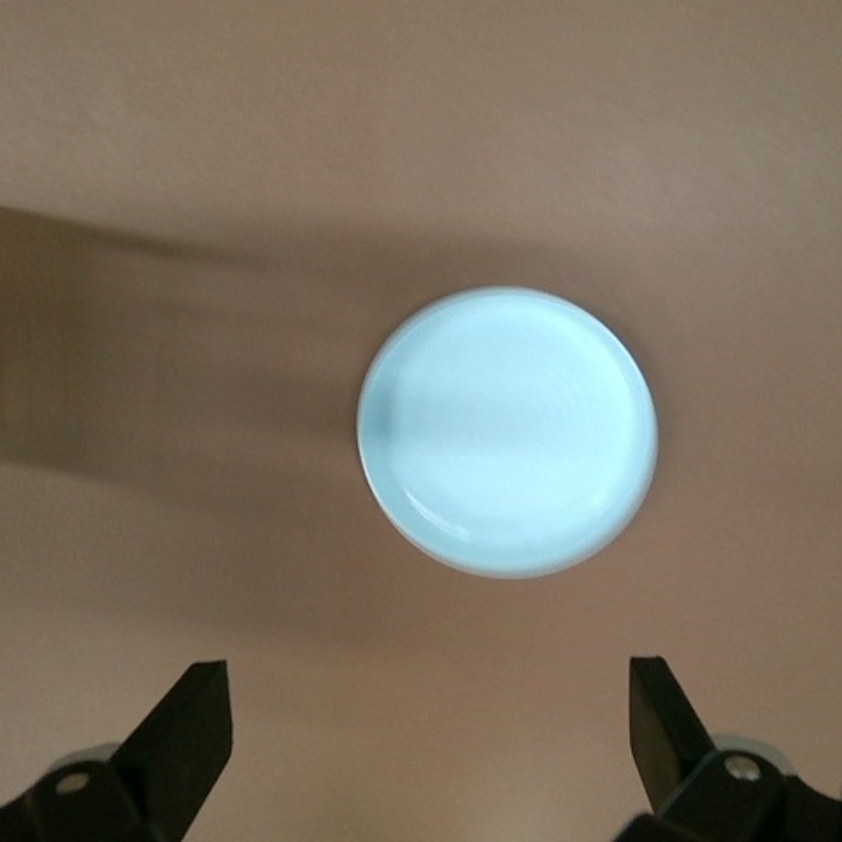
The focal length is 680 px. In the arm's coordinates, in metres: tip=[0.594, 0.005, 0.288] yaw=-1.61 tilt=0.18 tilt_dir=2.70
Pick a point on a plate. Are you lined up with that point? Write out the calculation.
Plate: pixel (507, 432)
Going straight down, the gripper lands at: (484, 395)
Error right in the picture: about 0.015 m
Error up in the picture: about -0.023 m
Picture right, in the arm's axes = (cos(yaw), sin(yaw)) = (cos(-1.61), sin(-1.61)) = (-0.039, -0.999)
Picture up, in the arm's axes = (-sin(yaw), cos(yaw)) = (0.999, -0.039)
Move = error right * picture right + error up * picture up = 0.015 * (-0.039, -0.999) + (-0.023) * (0.999, -0.039) = (-0.024, -0.014) m
New position = tip + move = (0.594, 0.005) + (-0.024, -0.014) = (0.570, -0.009) m
Length of the move = sqrt((-0.024)^2 + (-0.014)^2) = 0.028 m
Lined up (within 0.02 m)? 0.028 >= 0.02, so no
